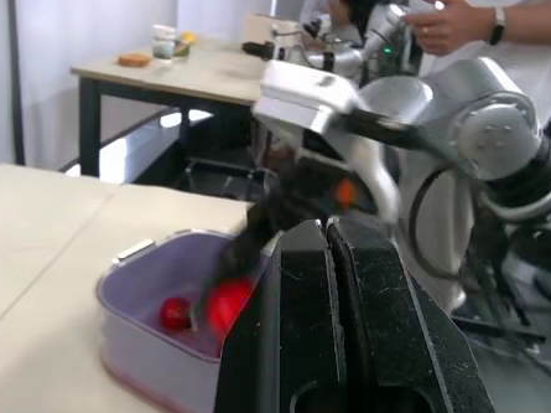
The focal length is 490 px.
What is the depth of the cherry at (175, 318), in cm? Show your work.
Actual span ≈ 2.5 cm
Edges: (175, 298), (175, 330)
Span in the image = 330 - 298 = 32 px
Distance = focal length × actual span / span in the image = 490 × 2.5 / 32 = 38.3 cm
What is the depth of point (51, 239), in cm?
53.5
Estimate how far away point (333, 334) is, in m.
0.062
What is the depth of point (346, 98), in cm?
26.0
